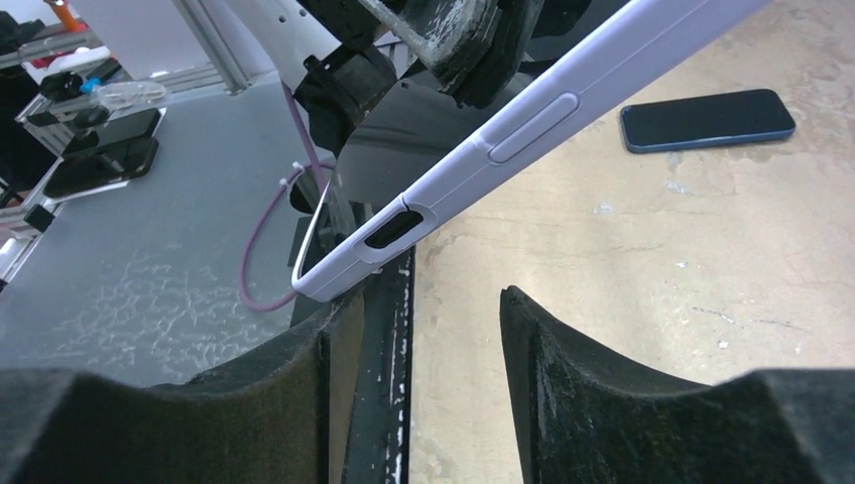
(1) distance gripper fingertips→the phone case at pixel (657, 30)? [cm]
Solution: 10.5
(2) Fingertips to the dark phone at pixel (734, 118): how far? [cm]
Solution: 42.4
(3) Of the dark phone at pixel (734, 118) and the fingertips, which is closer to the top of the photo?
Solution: the dark phone at pixel (734, 118)
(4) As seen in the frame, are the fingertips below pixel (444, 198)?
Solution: yes
